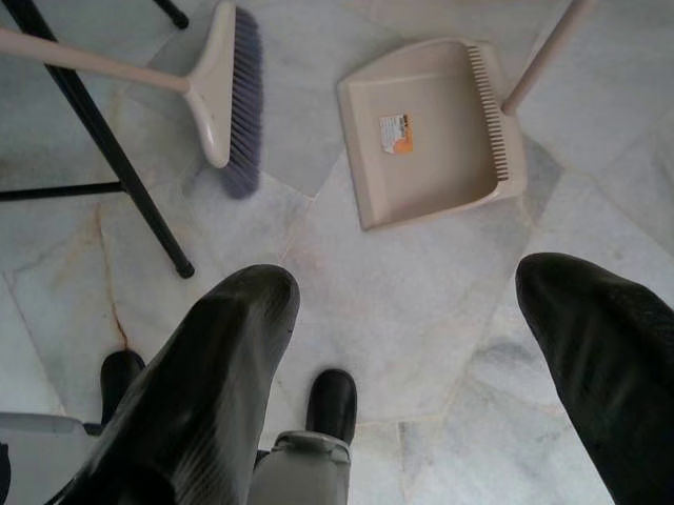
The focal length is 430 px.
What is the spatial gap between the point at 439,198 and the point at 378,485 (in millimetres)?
441

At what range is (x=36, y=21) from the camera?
0.364 meters

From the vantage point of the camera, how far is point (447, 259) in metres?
0.658

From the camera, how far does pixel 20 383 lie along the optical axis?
2.181ft

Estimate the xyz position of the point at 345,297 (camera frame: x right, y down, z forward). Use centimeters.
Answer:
(1.8, 7.1, 65.9)

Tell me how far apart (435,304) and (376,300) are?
0.297 ft

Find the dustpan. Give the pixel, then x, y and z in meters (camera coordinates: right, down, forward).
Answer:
[421, 138], at (0.138, -0.177, 0.666)

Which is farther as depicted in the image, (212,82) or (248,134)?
(248,134)

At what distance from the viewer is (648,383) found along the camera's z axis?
0.060 meters

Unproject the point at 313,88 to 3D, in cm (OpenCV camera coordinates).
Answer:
(-3.4, -26.5, 69.2)

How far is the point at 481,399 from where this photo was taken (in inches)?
25.05

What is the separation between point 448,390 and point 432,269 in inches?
7.22

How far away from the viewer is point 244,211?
0.677 metres

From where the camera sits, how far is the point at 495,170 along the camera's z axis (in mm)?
598

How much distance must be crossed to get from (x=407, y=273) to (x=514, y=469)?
1.081 ft

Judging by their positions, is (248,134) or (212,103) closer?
(212,103)

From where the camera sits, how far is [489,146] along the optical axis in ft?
1.999
